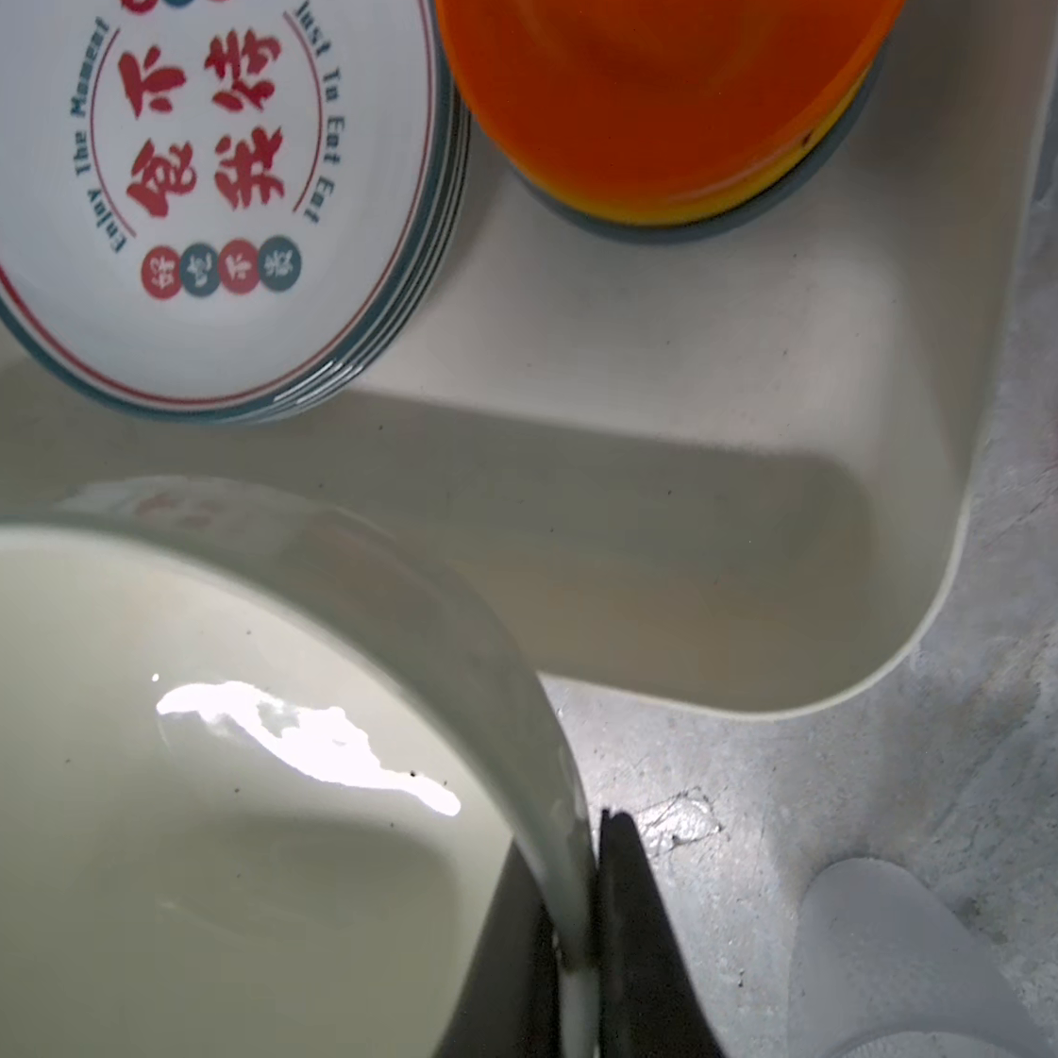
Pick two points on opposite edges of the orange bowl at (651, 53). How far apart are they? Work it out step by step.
Physical span ≈ 9.4 cm
Edge pixels: (454, 73), (864, 73)
Span in pixels = 864 − 454 = 410 px
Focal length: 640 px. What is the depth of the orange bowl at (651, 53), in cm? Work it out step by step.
Distance from the camera = focal length × physical span / span in pixels = 640 × 9.4 / 410 = 14.7 cm
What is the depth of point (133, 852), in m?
0.118
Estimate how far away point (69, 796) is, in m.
0.114
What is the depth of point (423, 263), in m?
0.207
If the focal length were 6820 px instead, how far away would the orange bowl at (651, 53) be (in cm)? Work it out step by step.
Distance from the camera = focal length × physical span / span in pixels = 6820 × 9.4 / 410 = 156.4 cm
